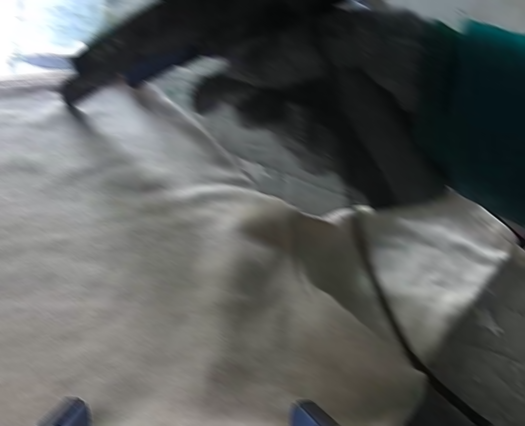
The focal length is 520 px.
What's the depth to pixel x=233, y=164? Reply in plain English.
Its depth is about 32.0 centimetres.

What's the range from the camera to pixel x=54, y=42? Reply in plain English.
Roughly 40.5 centimetres.

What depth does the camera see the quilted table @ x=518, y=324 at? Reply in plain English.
Estimated at 31.5 centimetres.

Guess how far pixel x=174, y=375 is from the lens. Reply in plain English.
17.5 centimetres from the camera.

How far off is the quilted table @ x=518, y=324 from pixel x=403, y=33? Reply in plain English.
Best guess: 20.3 centimetres.

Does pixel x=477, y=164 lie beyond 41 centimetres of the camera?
no

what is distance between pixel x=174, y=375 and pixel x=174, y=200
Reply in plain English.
Around 10.7 centimetres.

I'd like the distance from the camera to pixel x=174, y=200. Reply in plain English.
It's 25.9 centimetres away.

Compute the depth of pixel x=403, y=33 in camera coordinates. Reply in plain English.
It's about 24.2 centimetres away.

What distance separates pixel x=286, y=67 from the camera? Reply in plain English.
About 24.5 centimetres from the camera.

